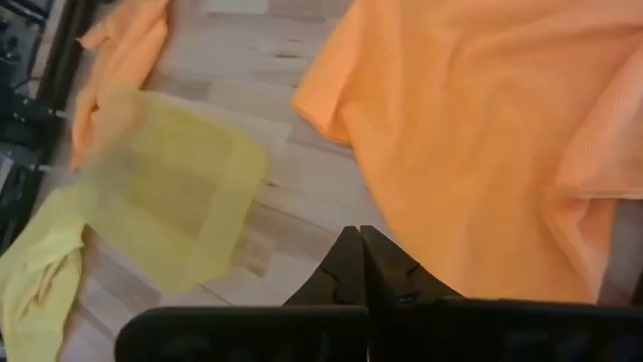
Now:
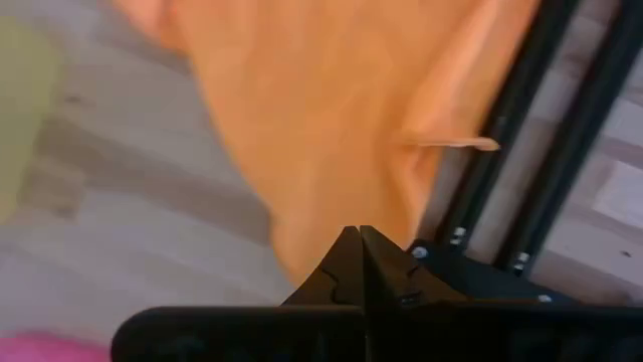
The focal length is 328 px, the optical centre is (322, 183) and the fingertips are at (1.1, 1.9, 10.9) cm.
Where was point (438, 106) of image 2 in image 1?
[597, 155]
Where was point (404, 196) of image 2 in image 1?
[573, 255]
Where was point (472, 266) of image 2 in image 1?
out of view
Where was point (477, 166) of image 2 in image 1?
out of view
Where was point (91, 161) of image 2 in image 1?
[279, 231]
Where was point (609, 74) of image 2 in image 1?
out of view
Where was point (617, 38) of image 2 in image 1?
out of view
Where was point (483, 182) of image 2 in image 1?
out of view
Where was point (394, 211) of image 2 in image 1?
[564, 272]
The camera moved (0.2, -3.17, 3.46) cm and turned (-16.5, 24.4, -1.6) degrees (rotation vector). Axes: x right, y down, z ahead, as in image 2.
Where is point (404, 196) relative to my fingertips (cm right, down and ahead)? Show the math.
In image 1: (573, 255)
Lens distortion: small
Corrected for the turn = (573, 255) rotated by (16.5, -24.4, 1.6) degrees = (394, 158)
Parallax in y = 158 − 196 = -38 px
Pixels from centre = 158 − 183 = -25 px
Depth = (focal length × move down − pixels from centre × move ahead) / parallax = (328 × (-3.17) − (-25) × 3.46) / (-38) = (-1039.76 − (-86.5)) / (-38) = -953.26 / (-38) = 25.1 cm
Right of the camera = (x − centre x) × depth / focal length = (404 − 322) × 25.1 / 328 = 6.3 cm
Down from the camera = (y − centre y) × depth / focal length = (196 − 183) × 25.1 / 328 = 1.0 cm
Offset = (right, down, depth) − fingertips = (6.3, 1.0, 25.1) − (1.1, 1.9, 10.9) = (5.2, -0.9, 14.2) cm
If I closed now, would that point be between the fingertips? no
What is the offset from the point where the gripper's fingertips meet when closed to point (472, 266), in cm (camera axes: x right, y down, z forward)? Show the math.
In image 1: out of view, so can't triangulate
Depth by eye ≈ 25.6 cm
Right of the camera ≈ 11.8 cm
Down from the camera ≈ 6.6 cm
Offset = (right, down, depth) − fingertips = (11.8, 6.6, 25.6) − (1.1, 1.9, 10.9) = (10.7, 4.7, 14.7) cm
If I closed now, would that point be between the fingertips? no
